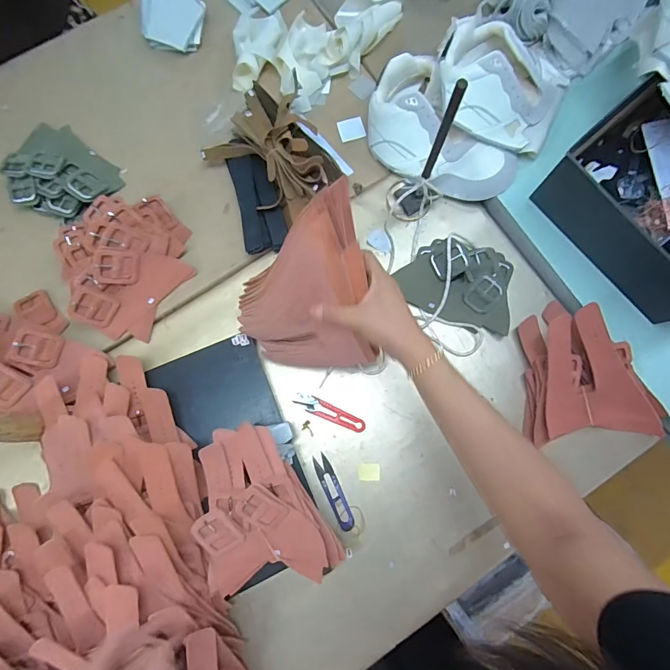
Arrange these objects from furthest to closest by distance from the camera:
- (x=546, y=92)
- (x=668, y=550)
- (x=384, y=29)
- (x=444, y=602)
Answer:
1. (x=668, y=550)
2. (x=384, y=29)
3. (x=546, y=92)
4. (x=444, y=602)

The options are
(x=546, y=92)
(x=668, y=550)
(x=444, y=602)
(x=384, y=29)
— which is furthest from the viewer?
(x=668, y=550)

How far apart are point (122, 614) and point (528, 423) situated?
519mm

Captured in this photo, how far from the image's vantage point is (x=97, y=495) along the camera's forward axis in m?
0.443

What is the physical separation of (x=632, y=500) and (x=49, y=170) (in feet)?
5.318

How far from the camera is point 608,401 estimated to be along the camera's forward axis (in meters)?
0.570

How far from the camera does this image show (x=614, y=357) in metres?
0.500

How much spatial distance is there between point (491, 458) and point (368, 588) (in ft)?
0.876

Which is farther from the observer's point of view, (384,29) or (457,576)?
(384,29)

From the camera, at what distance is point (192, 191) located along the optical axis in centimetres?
61.6

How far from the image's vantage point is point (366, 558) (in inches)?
20.05

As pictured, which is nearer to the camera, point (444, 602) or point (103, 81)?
point (444, 602)

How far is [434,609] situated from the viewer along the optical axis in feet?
1.616

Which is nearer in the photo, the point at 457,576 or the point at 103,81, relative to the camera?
the point at 457,576

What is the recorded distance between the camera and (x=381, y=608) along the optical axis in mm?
498

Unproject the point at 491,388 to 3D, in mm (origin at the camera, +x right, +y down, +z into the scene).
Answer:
(215, 74, 549)

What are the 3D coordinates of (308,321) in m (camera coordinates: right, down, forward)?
(-0.029, -0.014, 0.436)

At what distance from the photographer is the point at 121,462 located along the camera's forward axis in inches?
17.76

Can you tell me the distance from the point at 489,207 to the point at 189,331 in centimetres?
47.3

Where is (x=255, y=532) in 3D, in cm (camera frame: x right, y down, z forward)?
(-9.3, 23.1, 46.7)

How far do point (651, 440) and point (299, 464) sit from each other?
1.524ft

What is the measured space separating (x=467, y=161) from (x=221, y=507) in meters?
0.560

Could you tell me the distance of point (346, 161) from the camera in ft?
2.022
